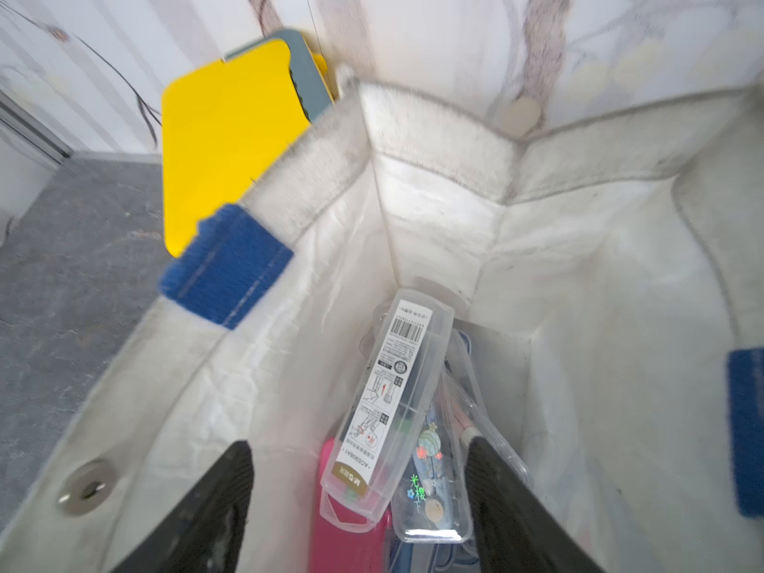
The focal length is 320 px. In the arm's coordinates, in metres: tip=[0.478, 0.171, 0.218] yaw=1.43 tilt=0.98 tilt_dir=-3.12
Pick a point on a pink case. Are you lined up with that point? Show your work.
Pink case: pixel (348, 545)
Going straight down, the gripper lands at: (395, 464)
Gap right in the picture ≈ -0.035 m
Gap up in the picture ≈ -0.041 m
Picture right, in the arm's axes = (cos(yaw), sin(yaw)) = (cos(1.43), sin(1.43)) = (0.140, 0.990)
Picture up, in the arm's axes = (-sin(yaw), cos(yaw)) = (-0.990, 0.140)
Move = gap right * picture right + gap up * picture up = -0.035 * (0.140, 0.990) + (-0.041) * (-0.990, 0.140) = (0.036, -0.040) m
New position = tip + move = (0.478, 0.171) + (0.036, -0.040) = (0.514, 0.131) m
Length of the move = sqrt(0.036^2 + (-0.040)^2) = 0.054 m
Lined up (within 0.02 m)? 0.054 >= 0.02, so no
